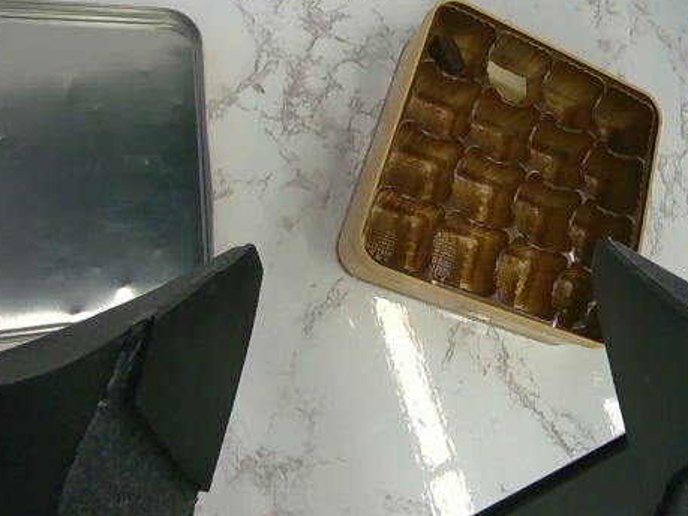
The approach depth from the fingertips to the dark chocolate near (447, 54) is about 23 cm.
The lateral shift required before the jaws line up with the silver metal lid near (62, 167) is 20 cm to the left.
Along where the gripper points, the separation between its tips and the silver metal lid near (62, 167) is 13 cm.
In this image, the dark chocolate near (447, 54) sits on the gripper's right.
